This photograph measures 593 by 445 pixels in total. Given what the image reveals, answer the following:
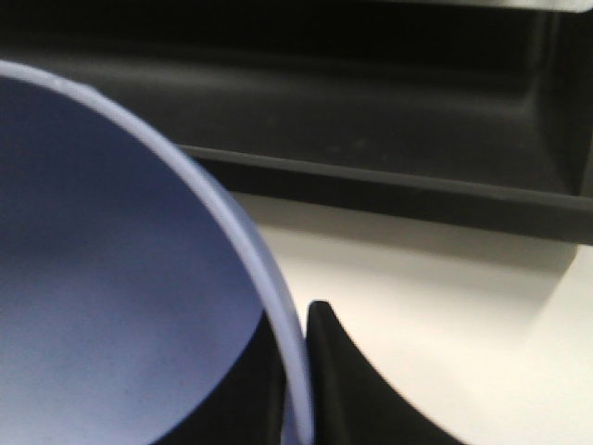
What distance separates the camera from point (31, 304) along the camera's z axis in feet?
0.524

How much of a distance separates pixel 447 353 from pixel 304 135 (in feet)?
0.642

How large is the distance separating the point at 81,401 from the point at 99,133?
3.73 inches

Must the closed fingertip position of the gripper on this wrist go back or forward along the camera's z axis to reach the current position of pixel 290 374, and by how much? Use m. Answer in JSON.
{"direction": "back", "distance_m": 0.025}

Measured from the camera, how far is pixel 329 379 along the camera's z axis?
0.079m

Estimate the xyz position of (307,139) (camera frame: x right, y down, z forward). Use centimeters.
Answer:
(0.5, -5.2, 32.3)

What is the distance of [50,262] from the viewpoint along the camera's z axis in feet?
0.527

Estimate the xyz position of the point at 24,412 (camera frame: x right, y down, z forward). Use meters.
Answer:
(-0.093, 0.067, 0.155)

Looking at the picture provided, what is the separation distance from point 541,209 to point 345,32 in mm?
181

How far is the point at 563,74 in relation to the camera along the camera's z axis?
0.292 meters

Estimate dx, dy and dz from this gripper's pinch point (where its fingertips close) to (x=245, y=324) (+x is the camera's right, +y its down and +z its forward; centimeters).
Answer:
(-1.8, 0.3, 2.6)

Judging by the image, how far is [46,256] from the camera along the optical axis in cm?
16.0

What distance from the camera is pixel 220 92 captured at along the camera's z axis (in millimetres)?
346

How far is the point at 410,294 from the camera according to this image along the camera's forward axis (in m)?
0.350

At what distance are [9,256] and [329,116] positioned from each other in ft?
0.750

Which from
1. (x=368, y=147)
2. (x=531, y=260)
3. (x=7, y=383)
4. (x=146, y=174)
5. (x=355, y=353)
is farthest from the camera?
(x=531, y=260)

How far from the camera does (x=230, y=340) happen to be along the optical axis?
0.148m

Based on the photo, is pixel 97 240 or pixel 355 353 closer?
pixel 355 353

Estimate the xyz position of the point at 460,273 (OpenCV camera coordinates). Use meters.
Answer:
(0.121, 0.046, 0.344)

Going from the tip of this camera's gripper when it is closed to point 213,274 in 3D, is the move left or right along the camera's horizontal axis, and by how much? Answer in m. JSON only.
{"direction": "left", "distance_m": 0.028}

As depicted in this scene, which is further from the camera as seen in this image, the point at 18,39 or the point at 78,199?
the point at 18,39

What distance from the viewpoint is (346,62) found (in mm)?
339

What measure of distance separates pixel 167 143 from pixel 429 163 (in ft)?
0.754

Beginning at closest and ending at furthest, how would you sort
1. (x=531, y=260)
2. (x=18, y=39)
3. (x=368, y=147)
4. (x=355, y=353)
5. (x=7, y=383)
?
(x=355, y=353) < (x=7, y=383) < (x=368, y=147) < (x=531, y=260) < (x=18, y=39)

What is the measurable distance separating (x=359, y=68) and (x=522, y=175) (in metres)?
0.137

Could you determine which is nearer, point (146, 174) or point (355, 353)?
point (355, 353)

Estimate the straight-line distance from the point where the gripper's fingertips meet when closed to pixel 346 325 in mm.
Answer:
249
